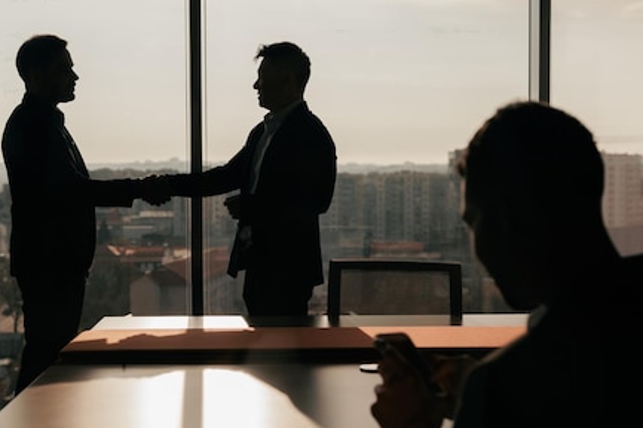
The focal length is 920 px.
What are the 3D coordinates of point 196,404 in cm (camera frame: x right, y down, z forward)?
(-25, 39, 185)

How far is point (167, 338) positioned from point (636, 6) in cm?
311

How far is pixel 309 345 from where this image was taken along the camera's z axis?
94.9 inches

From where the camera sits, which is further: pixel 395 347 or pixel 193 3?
pixel 193 3

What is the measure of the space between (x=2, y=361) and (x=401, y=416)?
3.24 meters

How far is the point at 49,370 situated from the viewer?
2.21 m

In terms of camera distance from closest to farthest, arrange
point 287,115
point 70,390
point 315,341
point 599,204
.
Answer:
point 599,204 → point 70,390 → point 315,341 → point 287,115

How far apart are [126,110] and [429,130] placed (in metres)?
1.46

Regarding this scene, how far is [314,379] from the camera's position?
2117 mm

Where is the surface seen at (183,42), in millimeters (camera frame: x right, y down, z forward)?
(-643, -800, 4280)

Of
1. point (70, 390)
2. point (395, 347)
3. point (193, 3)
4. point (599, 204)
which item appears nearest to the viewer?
point (599, 204)

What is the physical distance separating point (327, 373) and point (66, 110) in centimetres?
243

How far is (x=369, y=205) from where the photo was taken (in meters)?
4.53

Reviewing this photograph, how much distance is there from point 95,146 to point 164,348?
6.77 feet

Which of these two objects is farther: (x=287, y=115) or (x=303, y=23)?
(x=303, y=23)

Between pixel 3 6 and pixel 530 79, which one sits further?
pixel 530 79

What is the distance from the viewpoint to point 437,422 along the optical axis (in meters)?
1.20

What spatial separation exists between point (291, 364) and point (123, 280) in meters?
2.22

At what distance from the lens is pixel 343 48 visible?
4.43 meters

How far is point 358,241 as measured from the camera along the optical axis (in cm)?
453

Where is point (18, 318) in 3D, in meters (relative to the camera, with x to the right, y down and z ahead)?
(-1.36, 0.47, 4.06)

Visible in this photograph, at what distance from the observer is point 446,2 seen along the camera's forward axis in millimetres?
4477

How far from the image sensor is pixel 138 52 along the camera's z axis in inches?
167
